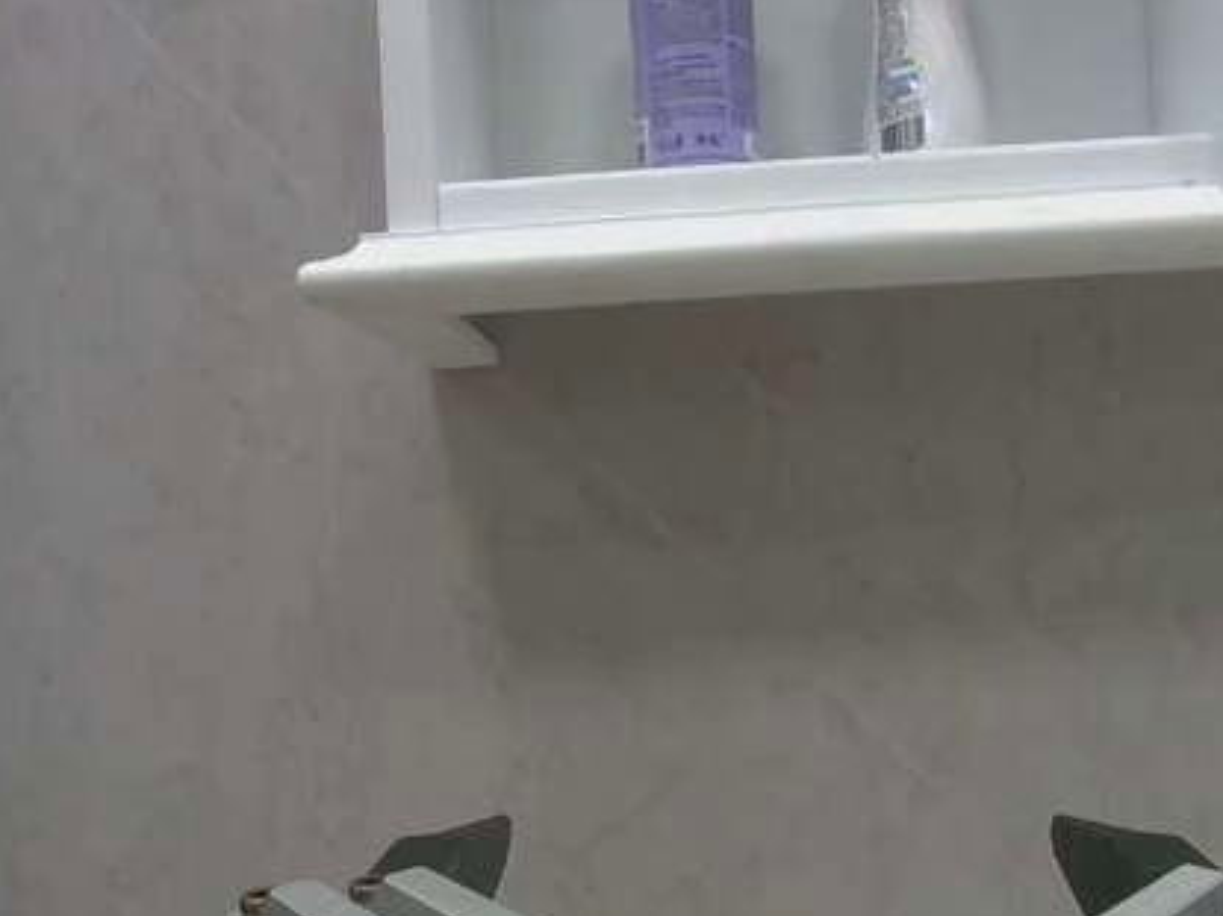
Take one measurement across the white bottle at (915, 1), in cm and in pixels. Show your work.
Actual size ≈ 3.5 cm
Opposite edges: (873, 1), (968, 1)
Size in pixels = 968 - 873 = 95 px
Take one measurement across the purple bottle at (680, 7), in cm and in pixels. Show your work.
Actual size ≈ 4.1 cm
Opposite edges: (631, 10), (749, 4)
Size in pixels = sqrt((749 - 631)^2 + (10 - 4)^2) = 118 px
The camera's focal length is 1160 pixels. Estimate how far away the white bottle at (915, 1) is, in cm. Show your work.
Depth = focal length * actual size / size in pixels = 1160 * 3.5 / 95 = 42.7 cm
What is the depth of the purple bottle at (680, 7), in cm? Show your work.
Depth = focal length * actual size / size in pixels = 1160 * 4.1 / 118 = 40.3 cm
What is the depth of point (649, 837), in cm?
48.1
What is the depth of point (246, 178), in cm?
49.4
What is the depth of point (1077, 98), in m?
0.47
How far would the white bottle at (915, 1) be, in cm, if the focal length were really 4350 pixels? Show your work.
Depth = focal length * actual size / size in pixels = 4350 * 3.5 / 95 = 160.3 cm
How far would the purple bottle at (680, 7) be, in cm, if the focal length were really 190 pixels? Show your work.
Depth = focal length * actual size / size in pixels = 190 * 4.1 / 118 = 6.6 cm
